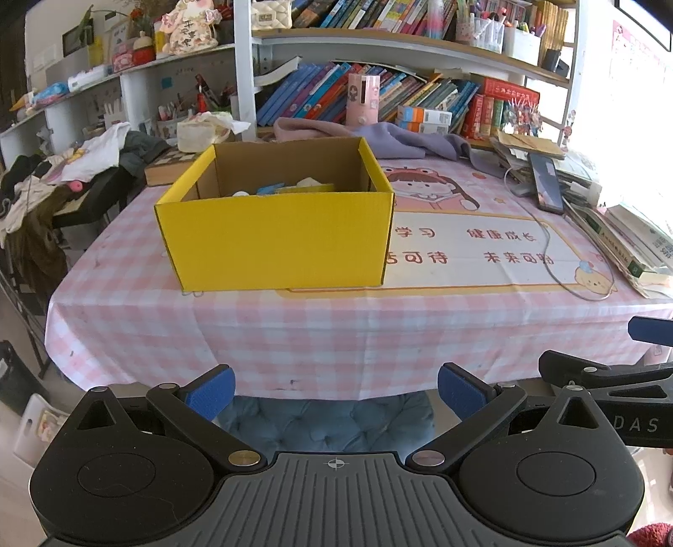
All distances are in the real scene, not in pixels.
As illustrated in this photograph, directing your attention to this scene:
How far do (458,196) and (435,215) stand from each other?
0.116 m

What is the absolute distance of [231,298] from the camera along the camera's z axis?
0.335m

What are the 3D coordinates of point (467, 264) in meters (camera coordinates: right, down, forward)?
(0.173, -0.035, 0.396)

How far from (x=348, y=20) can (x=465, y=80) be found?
1.255ft

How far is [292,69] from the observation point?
0.651m

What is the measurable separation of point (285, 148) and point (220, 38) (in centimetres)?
52.9

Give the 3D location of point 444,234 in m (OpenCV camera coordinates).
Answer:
(0.160, -0.085, 0.448)

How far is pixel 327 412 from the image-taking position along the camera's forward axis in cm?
92.3

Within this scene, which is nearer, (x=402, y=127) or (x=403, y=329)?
(x=403, y=329)

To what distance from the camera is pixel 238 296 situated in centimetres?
33.7

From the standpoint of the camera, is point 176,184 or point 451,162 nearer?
point 176,184

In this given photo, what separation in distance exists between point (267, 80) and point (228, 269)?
2.051 ft

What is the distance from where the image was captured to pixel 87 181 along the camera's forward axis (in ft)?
1.898

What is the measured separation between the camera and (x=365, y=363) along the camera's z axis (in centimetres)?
38.7

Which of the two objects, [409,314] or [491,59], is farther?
[491,59]

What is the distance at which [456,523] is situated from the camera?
40 mm

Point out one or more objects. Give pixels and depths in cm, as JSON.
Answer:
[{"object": "yellow cardboard box", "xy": [278, 236], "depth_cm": 29.7}, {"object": "pink checked tablecloth", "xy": [337, 333], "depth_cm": 34.5}, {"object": "blue cushioned chair", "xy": [328, 421], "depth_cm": 90.3}]

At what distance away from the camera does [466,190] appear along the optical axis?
0.584 m
